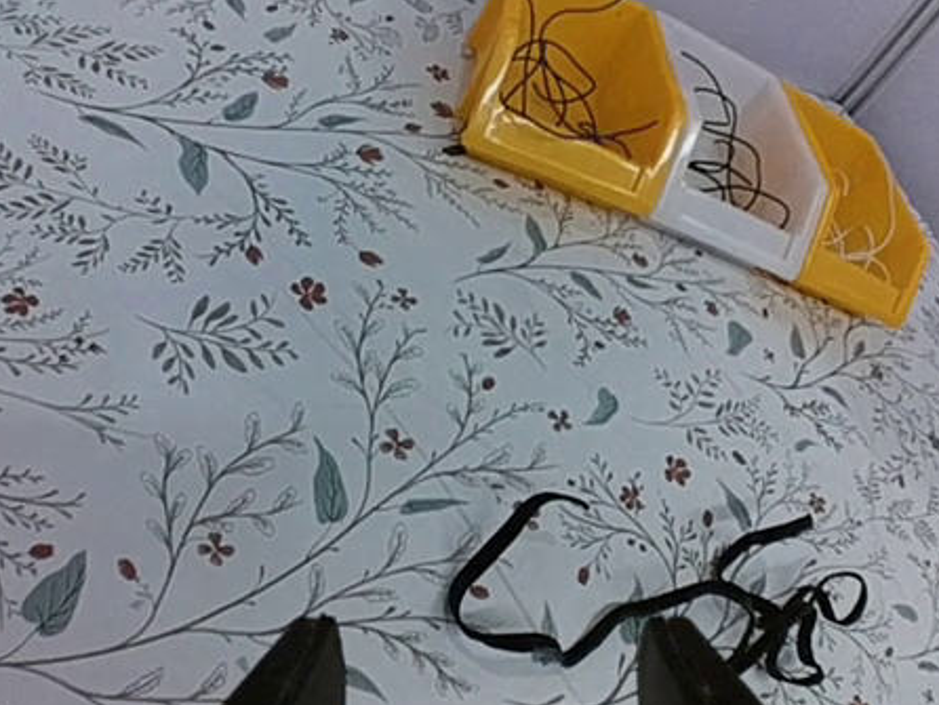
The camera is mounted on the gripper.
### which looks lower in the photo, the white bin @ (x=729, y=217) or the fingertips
the fingertips

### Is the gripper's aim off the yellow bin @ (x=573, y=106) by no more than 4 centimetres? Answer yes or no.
no

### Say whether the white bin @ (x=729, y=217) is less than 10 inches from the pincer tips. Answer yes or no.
no

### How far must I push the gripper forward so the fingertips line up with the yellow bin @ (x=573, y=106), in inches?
17.1 inches

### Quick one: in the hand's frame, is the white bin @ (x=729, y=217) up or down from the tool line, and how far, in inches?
2.3 inches down

